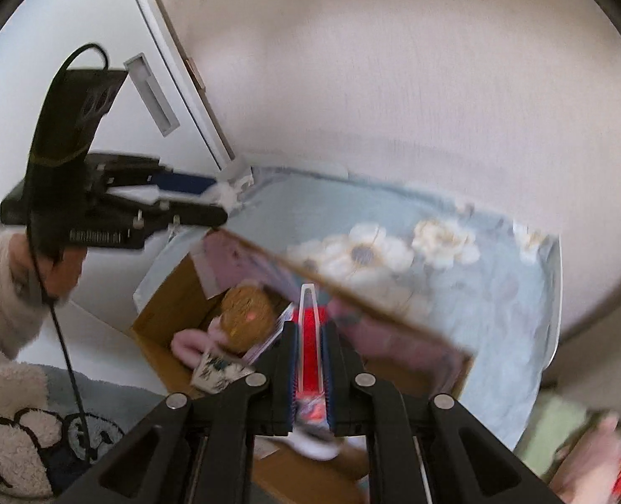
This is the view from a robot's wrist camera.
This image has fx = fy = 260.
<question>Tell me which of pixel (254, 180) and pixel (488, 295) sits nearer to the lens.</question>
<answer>Pixel (488, 295)</answer>
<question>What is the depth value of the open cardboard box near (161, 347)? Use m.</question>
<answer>~0.270 meters</answer>
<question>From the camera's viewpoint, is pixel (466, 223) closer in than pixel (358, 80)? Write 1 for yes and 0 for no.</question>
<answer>0</answer>
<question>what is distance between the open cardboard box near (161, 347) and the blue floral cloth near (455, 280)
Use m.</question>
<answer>~0.385 meters</answer>
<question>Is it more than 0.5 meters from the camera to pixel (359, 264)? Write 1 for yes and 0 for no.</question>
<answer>0</answer>
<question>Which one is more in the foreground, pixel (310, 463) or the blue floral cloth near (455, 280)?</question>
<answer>Pixel (310, 463)</answer>
